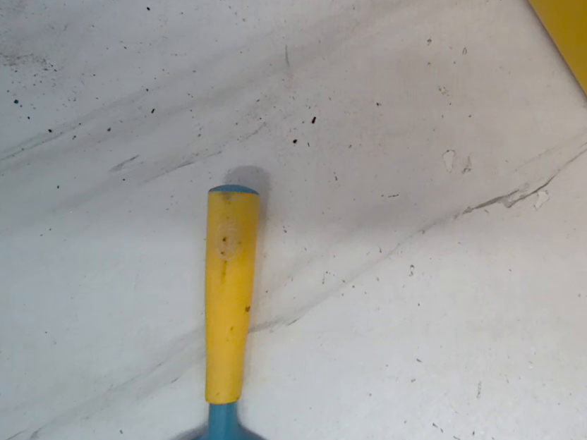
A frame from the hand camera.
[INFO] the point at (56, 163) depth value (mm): 304
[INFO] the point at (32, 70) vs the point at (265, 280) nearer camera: point at (265, 280)
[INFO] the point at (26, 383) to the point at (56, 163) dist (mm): 111
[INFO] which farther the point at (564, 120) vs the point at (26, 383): point at (26, 383)
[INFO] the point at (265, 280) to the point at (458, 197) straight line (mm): 114
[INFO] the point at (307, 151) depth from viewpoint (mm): 274
